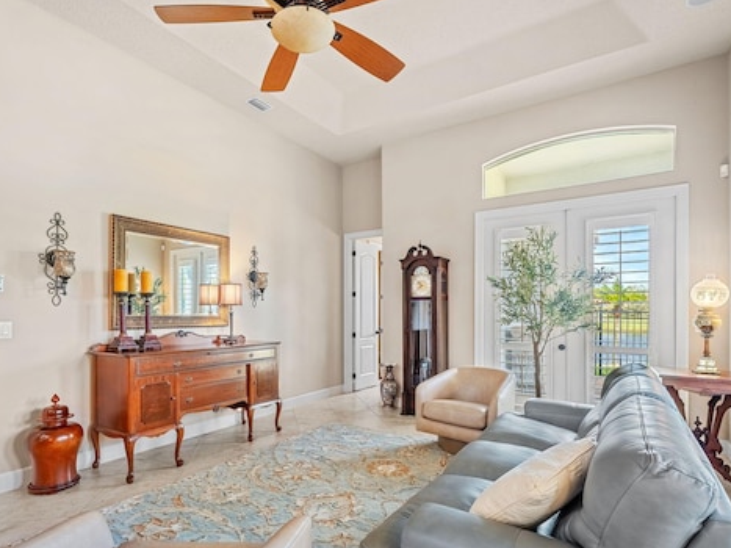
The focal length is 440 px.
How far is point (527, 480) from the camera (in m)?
1.404
